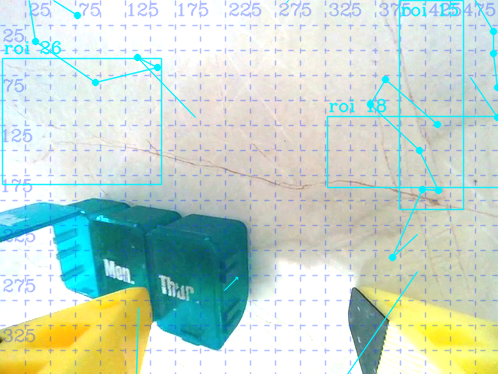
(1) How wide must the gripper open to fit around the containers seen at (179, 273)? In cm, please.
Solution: 3.4
